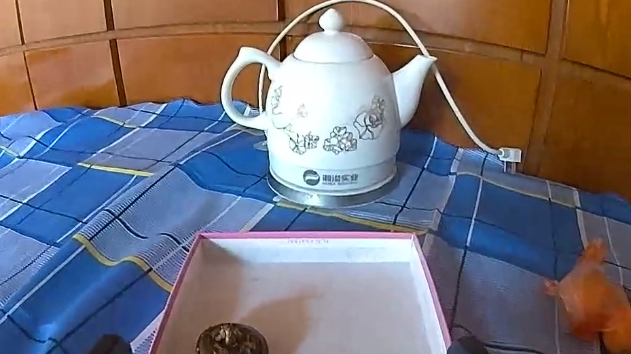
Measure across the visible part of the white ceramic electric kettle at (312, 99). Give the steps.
Real span ~ 19.9 cm
Opposite edges: (234, 60), (399, 142)
Span in the image = sqrt((399 - 234)**2 + (142 - 60)**2) = 184 px
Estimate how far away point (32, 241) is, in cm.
41.3
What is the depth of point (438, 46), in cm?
50.2
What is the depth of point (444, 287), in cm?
32.2
